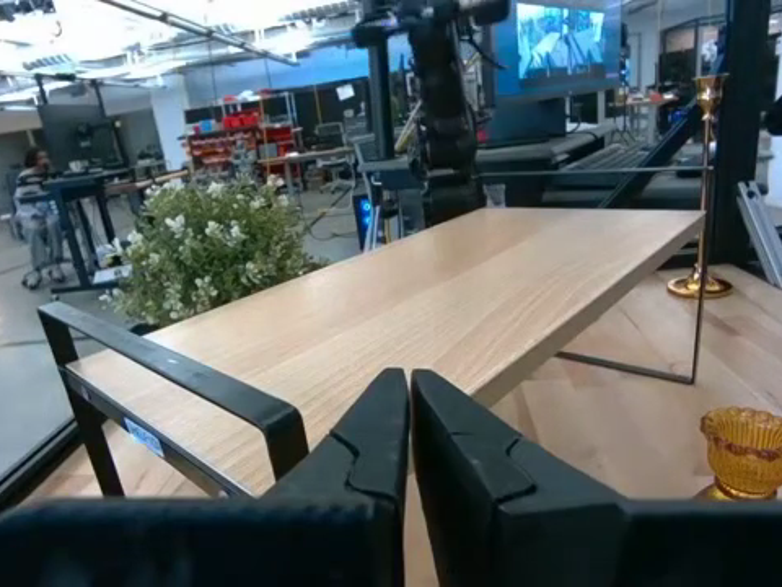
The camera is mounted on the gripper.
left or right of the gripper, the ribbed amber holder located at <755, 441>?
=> Easy: right.
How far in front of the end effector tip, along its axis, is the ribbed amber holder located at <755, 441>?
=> 4.3 inches ahead.
